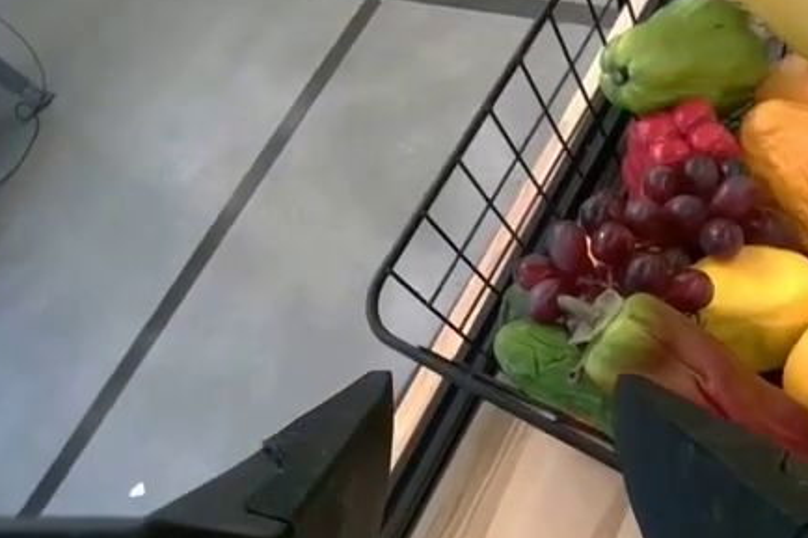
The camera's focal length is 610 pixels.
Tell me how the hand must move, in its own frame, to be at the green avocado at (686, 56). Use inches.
About 4.0 inches right, 2.6 inches up and 8.9 inches forward.
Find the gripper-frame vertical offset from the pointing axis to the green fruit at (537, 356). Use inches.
The up/down move of the end effector in its own frame that lines it up with the green fruit at (537, 356) is 2.1 inches down.
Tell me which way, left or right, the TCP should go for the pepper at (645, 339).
The answer is right.
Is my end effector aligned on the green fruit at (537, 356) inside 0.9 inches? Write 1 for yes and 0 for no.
0
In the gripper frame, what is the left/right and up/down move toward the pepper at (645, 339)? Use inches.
The alignment correction needed for the pepper at (645, 339) in the end effector's frame is 2.0 inches right and 1.0 inches down.
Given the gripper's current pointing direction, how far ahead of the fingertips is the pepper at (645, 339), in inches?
About 3.4 inches along the axis.
